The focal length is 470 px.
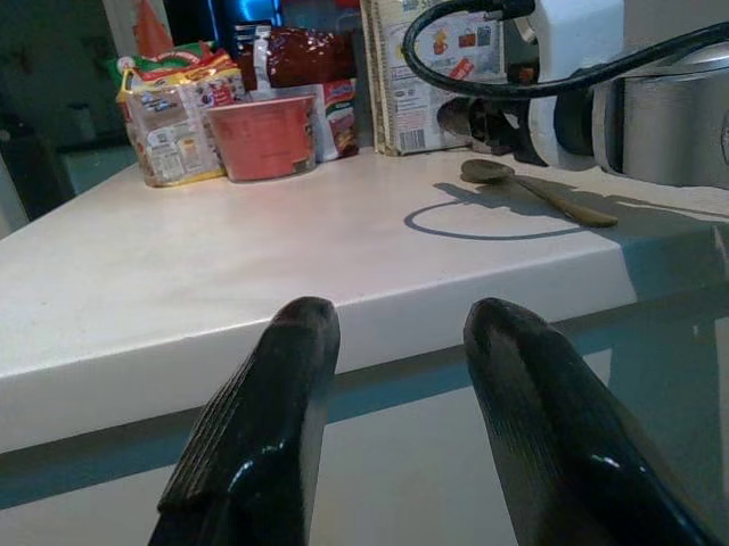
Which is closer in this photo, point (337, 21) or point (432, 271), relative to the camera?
point (432, 271)

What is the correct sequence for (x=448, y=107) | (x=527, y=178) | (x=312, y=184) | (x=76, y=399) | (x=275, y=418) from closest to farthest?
(x=275, y=418) → (x=76, y=399) → (x=448, y=107) → (x=527, y=178) → (x=312, y=184)

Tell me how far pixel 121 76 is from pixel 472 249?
1.939 ft

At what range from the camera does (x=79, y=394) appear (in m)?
0.19

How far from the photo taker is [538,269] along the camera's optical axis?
0.22 m

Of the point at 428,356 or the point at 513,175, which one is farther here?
the point at 513,175

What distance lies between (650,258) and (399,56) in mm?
393

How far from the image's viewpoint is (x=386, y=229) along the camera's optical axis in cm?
30.3

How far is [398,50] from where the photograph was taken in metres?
0.52

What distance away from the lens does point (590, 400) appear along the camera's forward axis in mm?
64

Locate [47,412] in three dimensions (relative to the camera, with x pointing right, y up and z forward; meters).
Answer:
(-0.131, -0.057, 0.187)

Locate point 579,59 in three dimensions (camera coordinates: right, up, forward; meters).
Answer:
(0.107, 0.109, 0.235)

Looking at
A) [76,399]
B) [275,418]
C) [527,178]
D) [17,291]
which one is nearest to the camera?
[275,418]

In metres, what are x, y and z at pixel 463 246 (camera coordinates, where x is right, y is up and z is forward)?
(0.052, 0.015, 0.256)

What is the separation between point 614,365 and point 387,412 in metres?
0.14

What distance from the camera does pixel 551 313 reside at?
0.23 metres

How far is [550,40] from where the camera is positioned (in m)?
0.23

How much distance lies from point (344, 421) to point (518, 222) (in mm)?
156

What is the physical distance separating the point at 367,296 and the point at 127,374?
0.11m

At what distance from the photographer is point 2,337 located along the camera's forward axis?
213 millimetres

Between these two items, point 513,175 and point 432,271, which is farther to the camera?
point 513,175

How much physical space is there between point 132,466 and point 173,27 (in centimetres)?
65.5

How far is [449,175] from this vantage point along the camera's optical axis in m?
0.44
